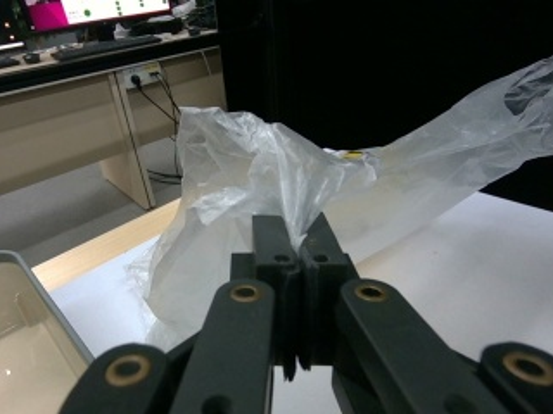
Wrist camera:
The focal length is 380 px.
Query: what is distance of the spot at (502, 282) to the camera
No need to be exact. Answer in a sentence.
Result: The camera is separated from the spot at (502, 282) by 38 centimetres.
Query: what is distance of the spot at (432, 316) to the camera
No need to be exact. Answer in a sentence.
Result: The camera is separated from the spot at (432, 316) by 35 centimetres.
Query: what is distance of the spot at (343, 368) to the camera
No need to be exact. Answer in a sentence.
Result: The camera is separated from the spot at (343, 368) by 7 centimetres.
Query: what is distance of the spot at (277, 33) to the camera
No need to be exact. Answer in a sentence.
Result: The camera is separated from the spot at (277, 33) by 138 centimetres.
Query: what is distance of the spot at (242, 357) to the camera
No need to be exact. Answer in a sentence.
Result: The camera is separated from the spot at (242, 357) by 5 centimetres.
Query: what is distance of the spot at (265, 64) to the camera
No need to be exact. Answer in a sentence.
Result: The camera is separated from the spot at (265, 64) by 147 centimetres.
